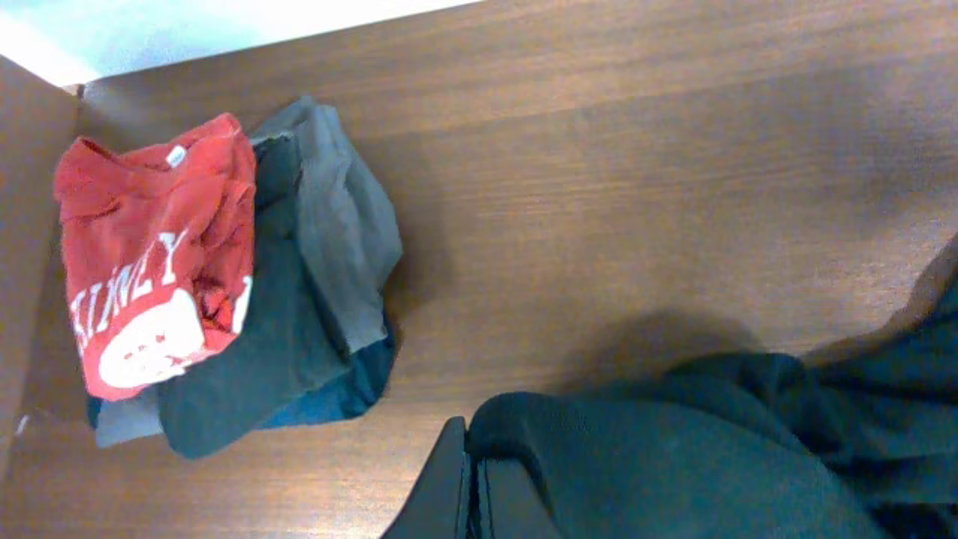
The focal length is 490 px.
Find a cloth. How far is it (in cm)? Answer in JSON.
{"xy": [154, 201], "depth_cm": 36.7}
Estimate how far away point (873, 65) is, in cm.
42.0
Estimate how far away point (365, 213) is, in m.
0.430
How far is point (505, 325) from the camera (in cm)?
43.1
